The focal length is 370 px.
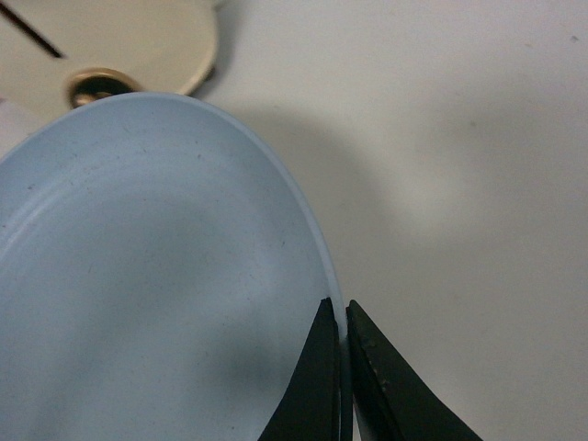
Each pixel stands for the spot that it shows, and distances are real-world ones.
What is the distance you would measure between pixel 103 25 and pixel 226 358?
162mm

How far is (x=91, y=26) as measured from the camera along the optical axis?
0.169 m

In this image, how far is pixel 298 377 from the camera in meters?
0.071

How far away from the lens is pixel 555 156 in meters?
0.161

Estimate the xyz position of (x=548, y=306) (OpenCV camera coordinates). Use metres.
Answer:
(0.100, 0.032, 0.143)

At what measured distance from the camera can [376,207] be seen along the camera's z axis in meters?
0.177

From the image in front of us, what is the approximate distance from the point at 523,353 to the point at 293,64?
192 millimetres

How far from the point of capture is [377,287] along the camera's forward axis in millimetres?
164

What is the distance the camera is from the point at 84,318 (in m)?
0.154

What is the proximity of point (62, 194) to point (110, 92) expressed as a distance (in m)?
0.061

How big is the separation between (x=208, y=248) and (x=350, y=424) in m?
0.081

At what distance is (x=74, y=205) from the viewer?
0.173 m

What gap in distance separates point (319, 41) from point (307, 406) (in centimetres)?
21.7

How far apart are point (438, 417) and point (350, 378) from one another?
0.086 ft

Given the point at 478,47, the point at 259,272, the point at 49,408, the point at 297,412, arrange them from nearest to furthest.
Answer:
the point at 297,412, the point at 259,272, the point at 49,408, the point at 478,47

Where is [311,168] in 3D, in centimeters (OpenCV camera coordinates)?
(0.9, -3.0, 19.4)

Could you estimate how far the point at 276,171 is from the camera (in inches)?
4.84

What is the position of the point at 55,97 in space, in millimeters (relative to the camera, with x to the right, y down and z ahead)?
(-127, -68, 192)

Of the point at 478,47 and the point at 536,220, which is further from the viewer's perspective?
the point at 478,47

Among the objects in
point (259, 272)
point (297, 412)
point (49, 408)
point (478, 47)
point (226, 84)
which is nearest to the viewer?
point (297, 412)

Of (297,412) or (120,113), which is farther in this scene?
(120,113)

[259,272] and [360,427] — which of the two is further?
[259,272]

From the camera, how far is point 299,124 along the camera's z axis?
0.678ft
